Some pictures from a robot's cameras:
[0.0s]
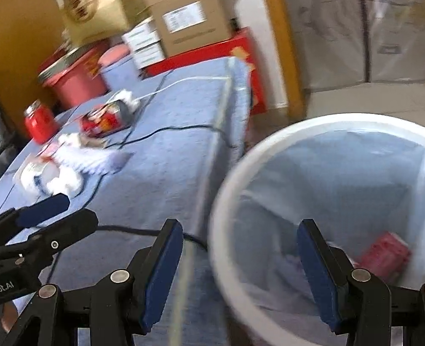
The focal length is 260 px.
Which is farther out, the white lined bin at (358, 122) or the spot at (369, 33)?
spot at (369, 33)
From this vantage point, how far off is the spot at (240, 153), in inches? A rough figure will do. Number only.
14
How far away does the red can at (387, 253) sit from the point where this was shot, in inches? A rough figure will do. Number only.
9
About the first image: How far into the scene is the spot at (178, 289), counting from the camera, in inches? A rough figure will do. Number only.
7
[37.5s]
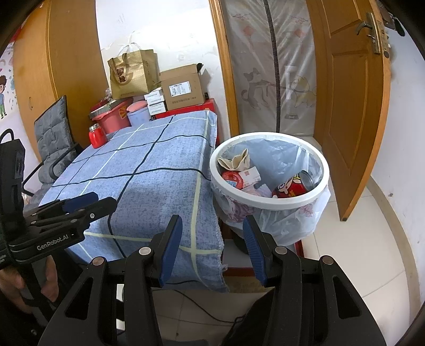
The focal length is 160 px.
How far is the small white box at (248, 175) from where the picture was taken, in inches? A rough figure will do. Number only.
14
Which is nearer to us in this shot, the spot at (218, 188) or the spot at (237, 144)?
spot at (218, 188)
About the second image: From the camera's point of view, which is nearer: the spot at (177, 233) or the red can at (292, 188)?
spot at (177, 233)
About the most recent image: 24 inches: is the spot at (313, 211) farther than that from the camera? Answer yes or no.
No
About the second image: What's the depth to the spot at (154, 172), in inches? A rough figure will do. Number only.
13
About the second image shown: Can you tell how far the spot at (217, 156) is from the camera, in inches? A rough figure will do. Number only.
14
